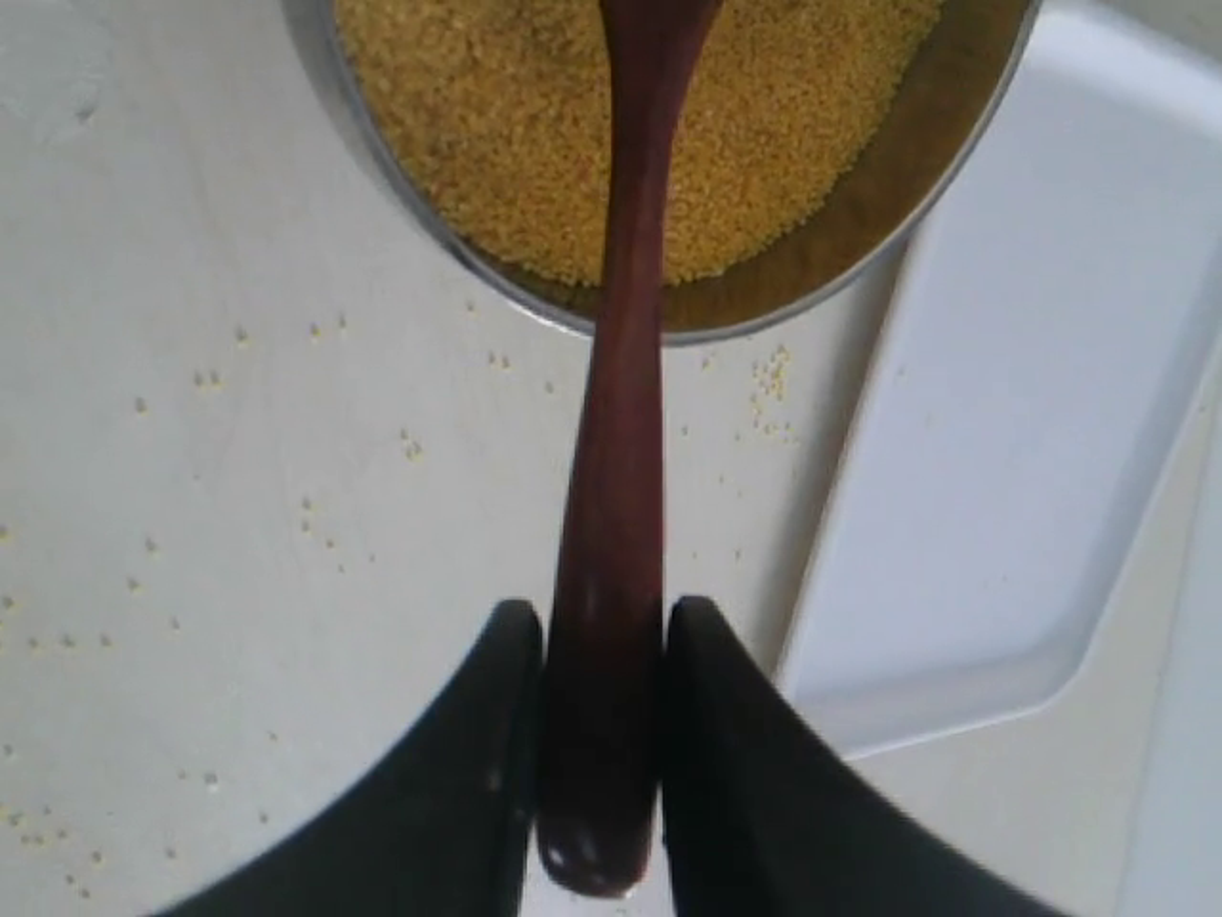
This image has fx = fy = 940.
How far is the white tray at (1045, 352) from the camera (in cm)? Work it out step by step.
Real size ≈ 26.1 cm
Opposite edges: (870, 749), (1173, 45)
Apparent size = √((1173 − 870)² + (749 − 45)²) = 766 px
Distance from the camera = focal length × real size ÷ apparent size = 940 × 26.1 ÷ 766 = 32.0 cm
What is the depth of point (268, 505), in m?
0.206
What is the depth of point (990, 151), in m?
0.283
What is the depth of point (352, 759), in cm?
24.4
